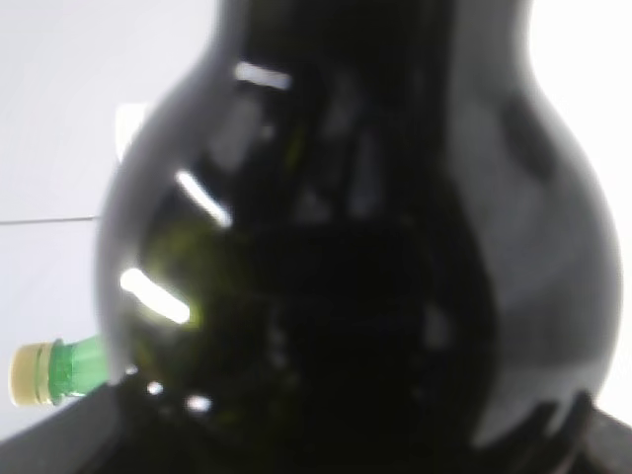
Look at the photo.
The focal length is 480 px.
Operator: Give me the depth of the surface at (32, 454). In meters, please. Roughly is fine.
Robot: 0.06 meters
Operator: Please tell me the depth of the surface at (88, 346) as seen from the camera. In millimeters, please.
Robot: 246 millimeters
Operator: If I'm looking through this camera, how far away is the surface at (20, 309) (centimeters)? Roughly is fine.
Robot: 43 centimeters
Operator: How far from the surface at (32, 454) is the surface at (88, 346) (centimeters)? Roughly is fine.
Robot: 20 centimeters
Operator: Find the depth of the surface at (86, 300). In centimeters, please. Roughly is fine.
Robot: 43 centimeters
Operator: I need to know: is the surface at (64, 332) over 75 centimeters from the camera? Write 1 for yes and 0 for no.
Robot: 0
